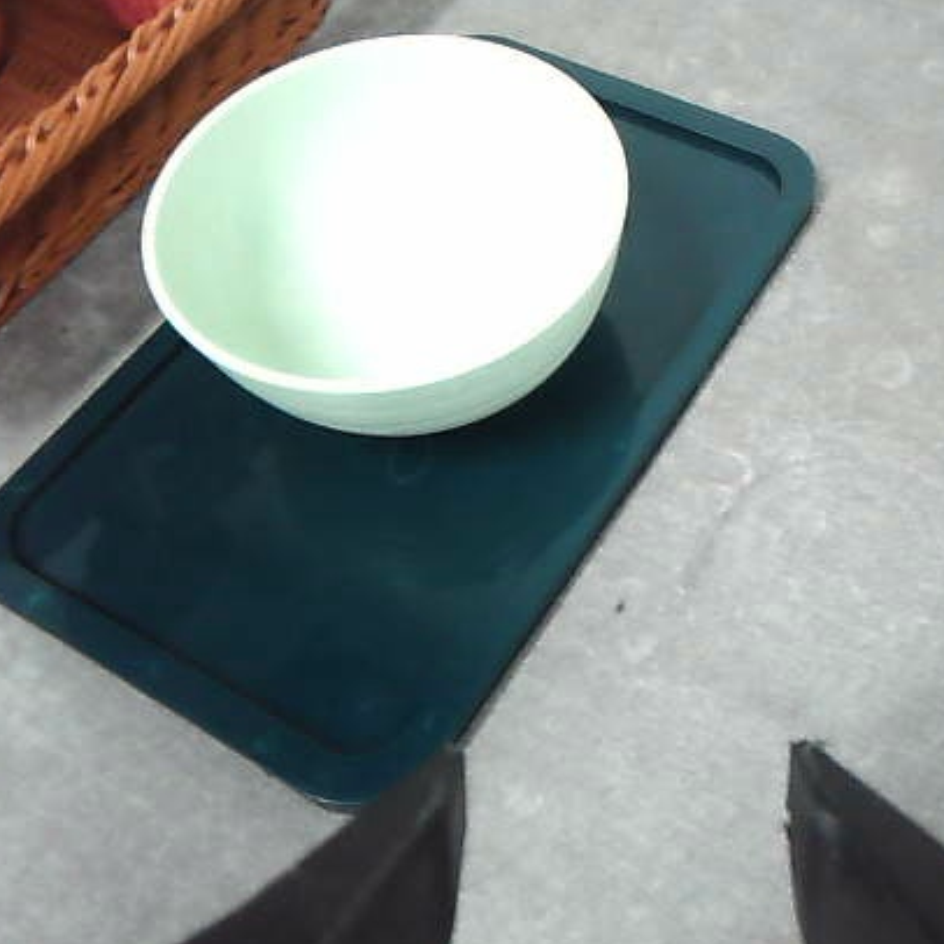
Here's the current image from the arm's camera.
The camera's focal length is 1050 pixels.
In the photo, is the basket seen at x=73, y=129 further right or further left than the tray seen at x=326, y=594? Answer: Left
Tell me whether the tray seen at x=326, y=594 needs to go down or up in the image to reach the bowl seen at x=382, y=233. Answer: Up
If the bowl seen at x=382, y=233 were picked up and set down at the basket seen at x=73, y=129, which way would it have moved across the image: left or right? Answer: Left
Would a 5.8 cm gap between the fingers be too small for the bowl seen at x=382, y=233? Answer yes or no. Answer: Yes
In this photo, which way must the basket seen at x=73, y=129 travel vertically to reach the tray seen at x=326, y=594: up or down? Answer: Down
